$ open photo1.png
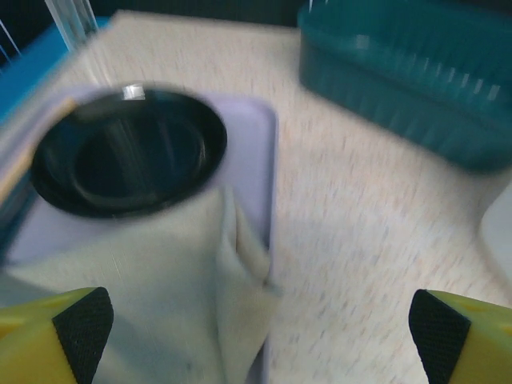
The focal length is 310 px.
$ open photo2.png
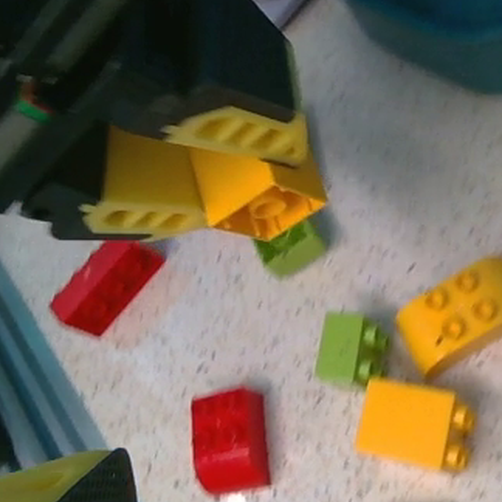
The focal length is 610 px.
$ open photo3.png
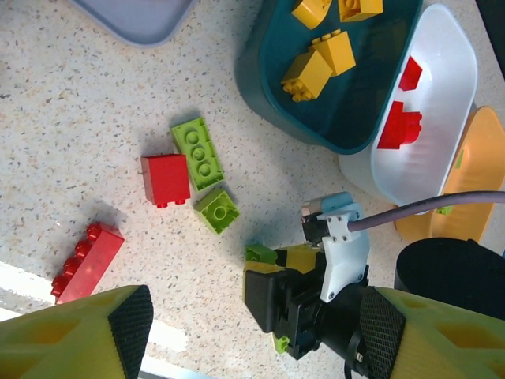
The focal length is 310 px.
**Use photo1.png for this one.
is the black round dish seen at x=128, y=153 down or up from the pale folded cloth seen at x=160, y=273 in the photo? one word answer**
up

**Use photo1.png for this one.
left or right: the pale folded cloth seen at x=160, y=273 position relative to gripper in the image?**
left

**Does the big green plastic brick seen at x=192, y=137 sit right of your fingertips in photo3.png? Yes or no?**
No.

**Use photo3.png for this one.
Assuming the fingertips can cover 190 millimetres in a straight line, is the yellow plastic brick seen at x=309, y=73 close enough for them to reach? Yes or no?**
No.

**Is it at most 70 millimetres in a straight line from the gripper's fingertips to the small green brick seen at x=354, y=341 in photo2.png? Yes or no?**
No.

